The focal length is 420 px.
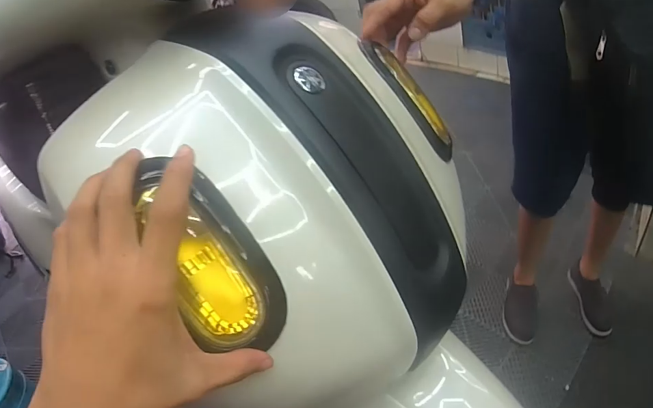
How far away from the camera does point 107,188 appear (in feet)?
0.724

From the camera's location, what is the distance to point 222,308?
25.3 centimetres

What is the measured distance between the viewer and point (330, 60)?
32.9 centimetres

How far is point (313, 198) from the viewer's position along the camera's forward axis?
287mm

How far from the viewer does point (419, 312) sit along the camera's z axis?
1.063ft

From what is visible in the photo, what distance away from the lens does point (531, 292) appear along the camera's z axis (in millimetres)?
1128

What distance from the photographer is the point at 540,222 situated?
0.962 meters

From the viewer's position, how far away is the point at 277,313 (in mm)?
274

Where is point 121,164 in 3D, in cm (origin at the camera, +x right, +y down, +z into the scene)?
(-12.3, -2.8, 23.6)

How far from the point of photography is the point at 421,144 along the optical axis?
0.390 metres
